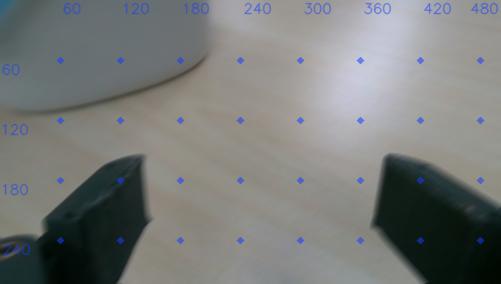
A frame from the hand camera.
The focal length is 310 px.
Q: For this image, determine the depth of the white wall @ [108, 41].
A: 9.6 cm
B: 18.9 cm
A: B: 18.9 cm
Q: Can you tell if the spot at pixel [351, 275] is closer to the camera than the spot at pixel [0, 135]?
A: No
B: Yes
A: B: Yes
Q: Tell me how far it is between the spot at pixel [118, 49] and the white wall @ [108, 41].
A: 0.8 cm
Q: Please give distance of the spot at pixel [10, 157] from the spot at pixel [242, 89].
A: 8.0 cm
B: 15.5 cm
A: B: 15.5 cm
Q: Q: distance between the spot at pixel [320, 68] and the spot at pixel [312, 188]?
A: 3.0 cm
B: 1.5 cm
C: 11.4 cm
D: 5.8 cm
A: C: 11.4 cm
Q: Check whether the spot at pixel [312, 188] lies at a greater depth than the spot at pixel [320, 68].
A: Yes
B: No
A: B: No
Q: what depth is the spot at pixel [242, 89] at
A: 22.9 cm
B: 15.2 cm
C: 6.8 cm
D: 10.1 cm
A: A: 22.9 cm
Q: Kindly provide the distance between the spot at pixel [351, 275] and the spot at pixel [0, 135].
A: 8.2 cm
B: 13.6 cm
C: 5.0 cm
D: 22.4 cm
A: D: 22.4 cm
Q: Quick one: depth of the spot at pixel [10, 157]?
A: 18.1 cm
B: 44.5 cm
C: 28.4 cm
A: A: 18.1 cm
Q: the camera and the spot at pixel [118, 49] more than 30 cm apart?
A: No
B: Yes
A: A: No
